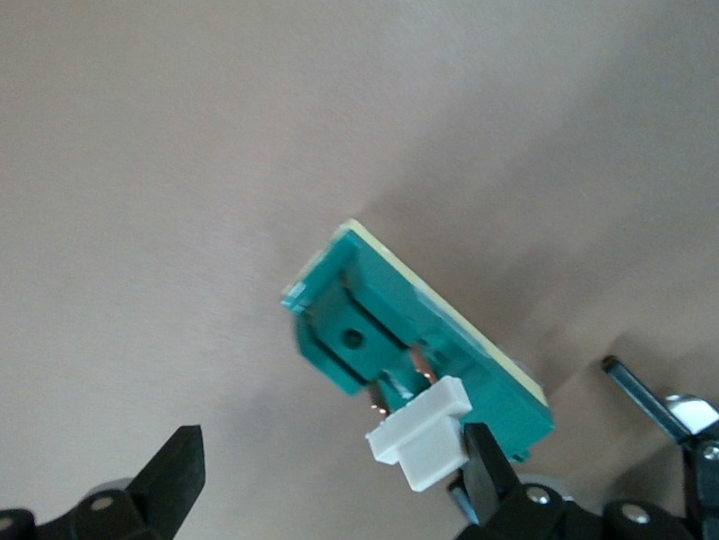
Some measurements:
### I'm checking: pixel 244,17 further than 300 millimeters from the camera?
nope

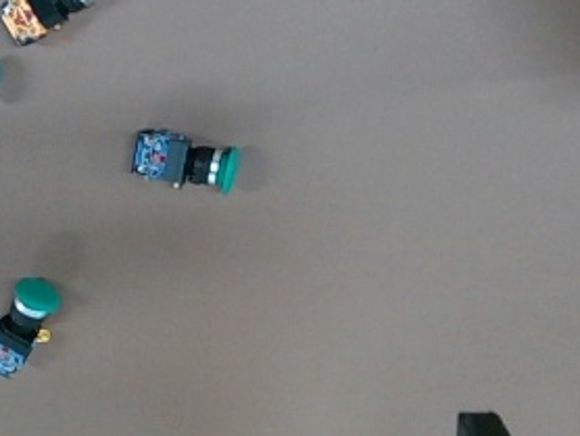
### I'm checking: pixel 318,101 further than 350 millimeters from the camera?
yep

